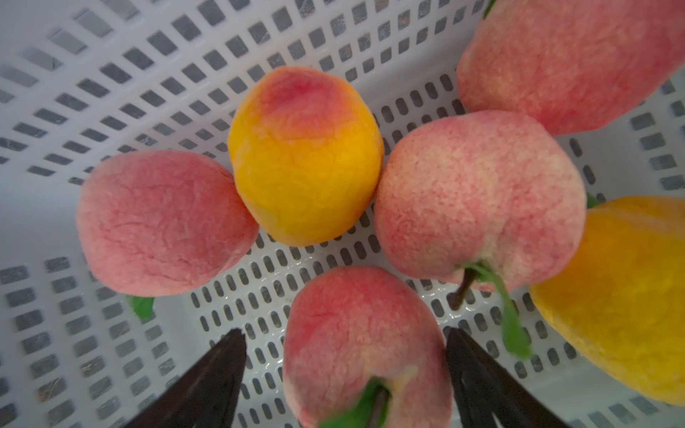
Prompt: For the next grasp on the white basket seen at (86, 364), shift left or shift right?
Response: left

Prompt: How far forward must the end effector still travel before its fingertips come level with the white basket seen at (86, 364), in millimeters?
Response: approx. 10 mm

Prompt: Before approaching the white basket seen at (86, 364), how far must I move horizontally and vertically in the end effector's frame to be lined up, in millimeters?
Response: left by 128 mm, then down by 30 mm

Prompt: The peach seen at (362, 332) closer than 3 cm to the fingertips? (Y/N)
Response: Y

